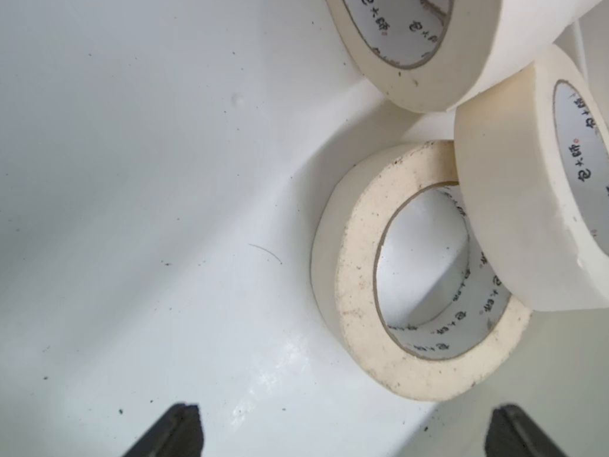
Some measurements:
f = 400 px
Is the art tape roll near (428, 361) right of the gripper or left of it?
I'm going with right.
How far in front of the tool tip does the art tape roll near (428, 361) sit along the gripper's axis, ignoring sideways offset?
Around 73 millimeters forward.
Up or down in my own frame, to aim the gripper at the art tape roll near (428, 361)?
It's down in the gripper's frame.
